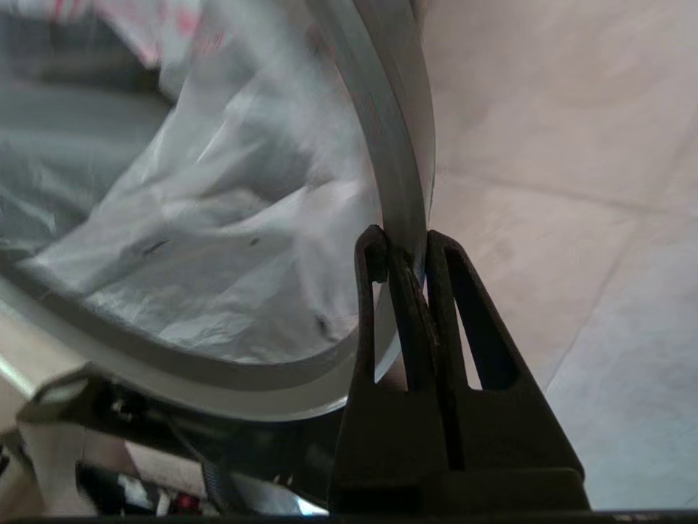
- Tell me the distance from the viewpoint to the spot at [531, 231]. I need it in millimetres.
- 474 millimetres from the camera.
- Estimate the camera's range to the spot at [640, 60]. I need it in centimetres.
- It's roughly 34.6 centimetres from the lens.
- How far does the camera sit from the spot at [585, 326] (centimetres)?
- Maybe 53.6 centimetres.
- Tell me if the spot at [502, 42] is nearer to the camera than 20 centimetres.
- no
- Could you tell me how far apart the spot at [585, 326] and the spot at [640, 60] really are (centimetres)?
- Somewhere around 30.6 centimetres.
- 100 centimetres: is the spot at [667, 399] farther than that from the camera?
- no
